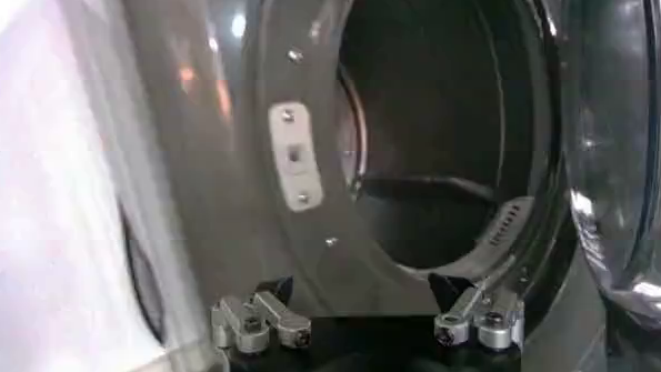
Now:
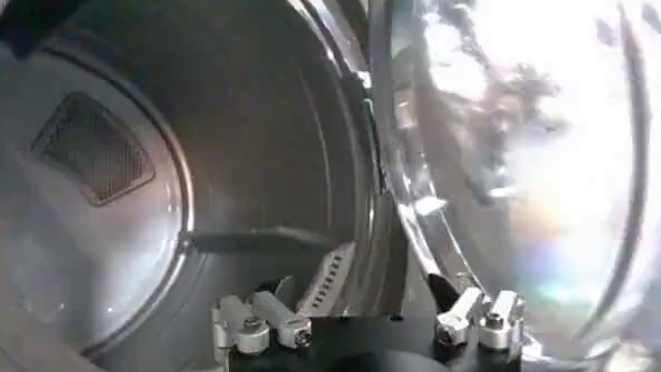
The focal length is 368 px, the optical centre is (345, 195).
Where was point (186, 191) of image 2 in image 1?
[360, 139]
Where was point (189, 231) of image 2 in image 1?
[361, 174]
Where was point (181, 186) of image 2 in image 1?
[357, 135]
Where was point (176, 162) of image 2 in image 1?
[355, 114]
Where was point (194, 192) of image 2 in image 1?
[368, 142]
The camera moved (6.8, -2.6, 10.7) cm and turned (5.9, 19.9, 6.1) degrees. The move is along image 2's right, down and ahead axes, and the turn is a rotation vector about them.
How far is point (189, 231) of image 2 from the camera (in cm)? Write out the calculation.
Same point in image 1: (361, 174)
Lens distortion: small
Without the rotation = (361, 174) rotated by (-5.9, -19.9, -6.1) degrees = (229, 218)
Disparity in x = 229 - 189 = 40 px
Pixels from centre = 229 - 345 = -116 px
Depth = (focal length * move right - pixels from centre * move ahead) / disparity = (368 * 6.8 - (-116) * 10.7) / 40 = (2502.4 - (-1241.2)) / 40 = 3743.6 / 40 = 93.6 cm
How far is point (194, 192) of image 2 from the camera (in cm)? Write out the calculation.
Same point in image 1: (368, 142)
Lens distortion: small
Without the rotation = (368, 142) rotated by (-5.9, -19.9, -6.1) degrees = (234, 184)
Disparity in x = 234 - 194 = 40 px
Pixels from centre = 234 - 345 = -111 px
Depth = (focal length * move right - pixels from centre * move ahead) / disparity = (368 * 6.8 - (-111) * 10.7) / 40 = (2502.4 - (-1187.7)) / 40 = 3690.1 / 40 = 92.3 cm
